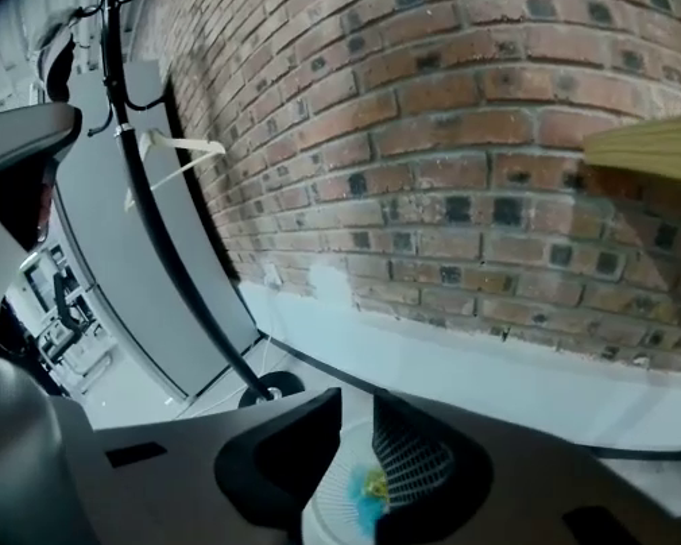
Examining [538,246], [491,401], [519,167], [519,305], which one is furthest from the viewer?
[491,401]

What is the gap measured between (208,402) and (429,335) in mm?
987

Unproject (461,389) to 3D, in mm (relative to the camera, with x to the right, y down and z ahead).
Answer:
(316, 304, 429)

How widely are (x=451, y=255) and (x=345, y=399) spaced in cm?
61.9

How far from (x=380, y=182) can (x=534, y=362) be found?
0.478 metres

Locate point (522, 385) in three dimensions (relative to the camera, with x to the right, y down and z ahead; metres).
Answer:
(0.411, 0.251, 0.317)

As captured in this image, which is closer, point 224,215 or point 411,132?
point 411,132

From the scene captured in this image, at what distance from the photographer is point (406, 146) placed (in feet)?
0.948

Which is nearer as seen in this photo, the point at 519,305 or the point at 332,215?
the point at 519,305

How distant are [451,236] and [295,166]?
36.5 cm

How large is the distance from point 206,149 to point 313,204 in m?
0.263

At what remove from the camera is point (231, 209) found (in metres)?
0.729

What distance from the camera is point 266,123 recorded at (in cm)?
42.9

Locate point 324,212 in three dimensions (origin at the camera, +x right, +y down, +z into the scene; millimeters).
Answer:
(-38, -138, 463)

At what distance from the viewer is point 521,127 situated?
178 millimetres

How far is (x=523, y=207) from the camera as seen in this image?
8.77 inches

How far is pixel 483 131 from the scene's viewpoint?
213 millimetres

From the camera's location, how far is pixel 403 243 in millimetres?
379

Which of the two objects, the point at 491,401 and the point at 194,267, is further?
the point at 194,267

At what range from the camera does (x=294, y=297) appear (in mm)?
730

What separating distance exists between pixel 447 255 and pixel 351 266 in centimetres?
23.0

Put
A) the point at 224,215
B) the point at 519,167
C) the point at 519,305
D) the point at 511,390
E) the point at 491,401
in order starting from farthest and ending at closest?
the point at 224,215 → the point at 491,401 → the point at 511,390 → the point at 519,305 → the point at 519,167

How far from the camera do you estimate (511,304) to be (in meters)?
0.292
